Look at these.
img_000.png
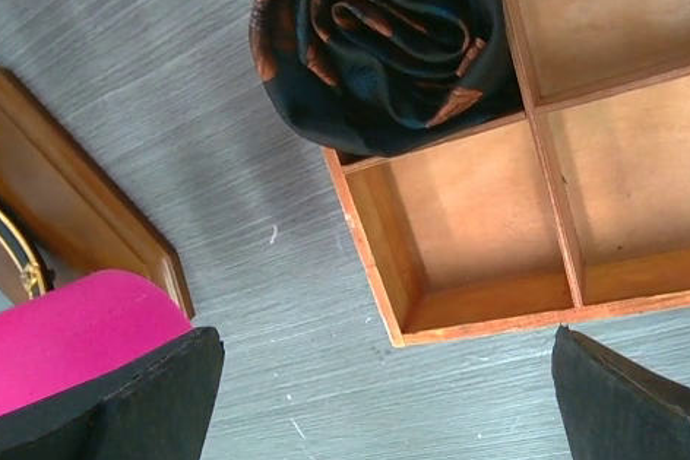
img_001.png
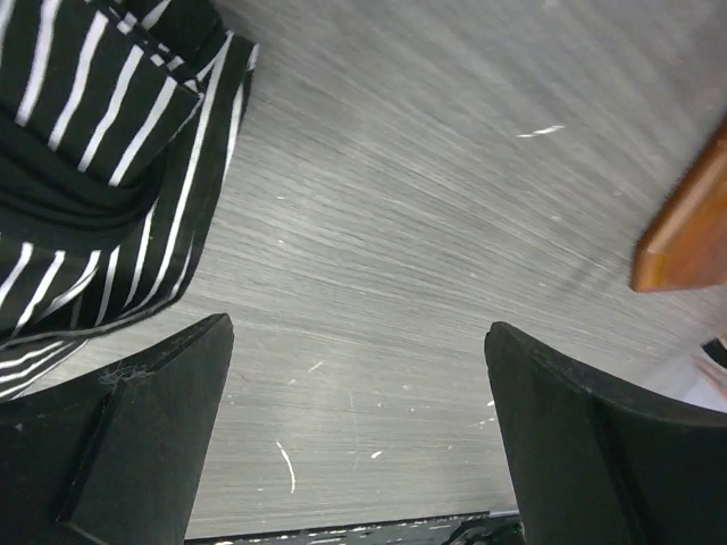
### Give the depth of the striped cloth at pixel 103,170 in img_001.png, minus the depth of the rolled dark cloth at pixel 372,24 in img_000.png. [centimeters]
-8.2

